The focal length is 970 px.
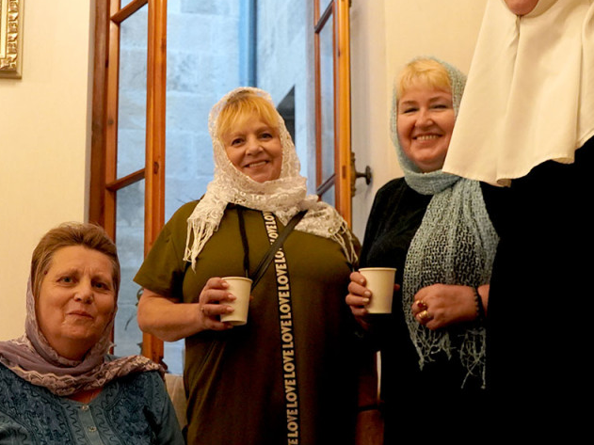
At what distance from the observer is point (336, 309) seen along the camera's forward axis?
2.14m

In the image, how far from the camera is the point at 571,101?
1550mm

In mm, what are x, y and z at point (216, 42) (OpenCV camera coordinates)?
(-438, -981, 5265)

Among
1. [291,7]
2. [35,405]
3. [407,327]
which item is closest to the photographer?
[35,405]

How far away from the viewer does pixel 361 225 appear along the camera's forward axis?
318cm

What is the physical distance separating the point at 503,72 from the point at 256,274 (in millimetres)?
715

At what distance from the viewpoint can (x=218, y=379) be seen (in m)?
2.08

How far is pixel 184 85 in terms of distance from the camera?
5254mm

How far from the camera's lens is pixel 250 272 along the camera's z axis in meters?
2.14

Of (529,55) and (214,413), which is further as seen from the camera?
(214,413)

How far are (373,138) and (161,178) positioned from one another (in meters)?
0.70

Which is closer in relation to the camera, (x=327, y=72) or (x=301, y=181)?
(x=301, y=181)

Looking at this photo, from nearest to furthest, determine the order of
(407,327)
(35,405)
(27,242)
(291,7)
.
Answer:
(35,405)
(407,327)
(27,242)
(291,7)

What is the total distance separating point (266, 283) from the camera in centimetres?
211

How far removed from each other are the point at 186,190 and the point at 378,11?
0.93 metres

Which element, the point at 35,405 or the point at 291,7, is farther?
the point at 291,7

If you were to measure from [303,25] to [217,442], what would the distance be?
6.83 ft

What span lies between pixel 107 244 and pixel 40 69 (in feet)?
4.61

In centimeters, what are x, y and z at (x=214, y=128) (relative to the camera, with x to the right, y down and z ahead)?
(-20, -23, 235)

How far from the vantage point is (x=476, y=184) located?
6.36 feet

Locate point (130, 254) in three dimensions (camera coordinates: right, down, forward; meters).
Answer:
(-0.54, 0.10, 3.10)

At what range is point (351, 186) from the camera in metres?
2.97

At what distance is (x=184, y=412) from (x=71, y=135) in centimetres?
107
